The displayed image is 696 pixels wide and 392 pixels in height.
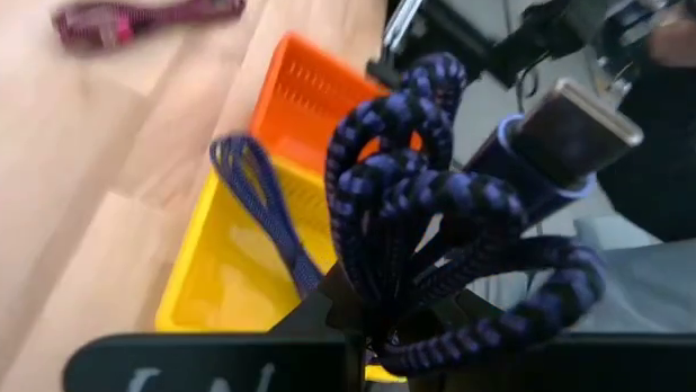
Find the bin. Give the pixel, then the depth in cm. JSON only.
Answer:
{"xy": [228, 279], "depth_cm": 25.2}

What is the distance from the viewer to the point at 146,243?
0.23 meters

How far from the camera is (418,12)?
1.819 feet

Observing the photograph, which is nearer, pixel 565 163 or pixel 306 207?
pixel 565 163

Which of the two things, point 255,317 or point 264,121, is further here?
point 264,121

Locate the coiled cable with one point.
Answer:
[436,237]

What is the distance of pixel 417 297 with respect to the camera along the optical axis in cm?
7.5

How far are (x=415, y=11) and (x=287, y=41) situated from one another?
0.28 m

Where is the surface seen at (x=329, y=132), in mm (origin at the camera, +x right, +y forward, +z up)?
(-17, 342, 60)

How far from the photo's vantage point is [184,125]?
0.918 feet

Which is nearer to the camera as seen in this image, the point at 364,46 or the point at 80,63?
the point at 80,63

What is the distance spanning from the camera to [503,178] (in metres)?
0.07

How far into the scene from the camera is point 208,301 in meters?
0.24

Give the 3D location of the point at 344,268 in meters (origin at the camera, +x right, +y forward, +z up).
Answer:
(-0.001, 0.077, -0.015)

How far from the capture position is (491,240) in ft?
0.20

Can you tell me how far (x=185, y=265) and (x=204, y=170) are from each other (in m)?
0.11

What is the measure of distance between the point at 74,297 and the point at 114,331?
0.094 ft

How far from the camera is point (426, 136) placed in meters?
0.07
